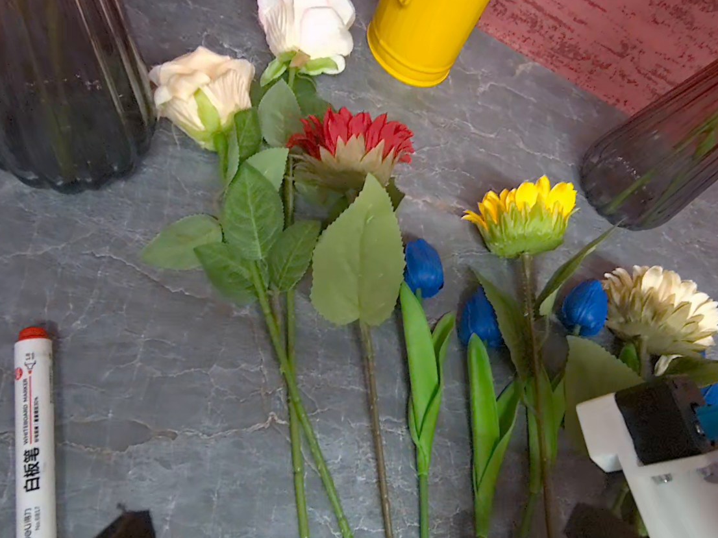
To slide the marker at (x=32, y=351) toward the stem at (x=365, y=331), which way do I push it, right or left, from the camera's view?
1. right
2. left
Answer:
1. right
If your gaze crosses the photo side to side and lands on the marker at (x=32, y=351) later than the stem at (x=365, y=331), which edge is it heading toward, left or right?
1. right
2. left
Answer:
2. left
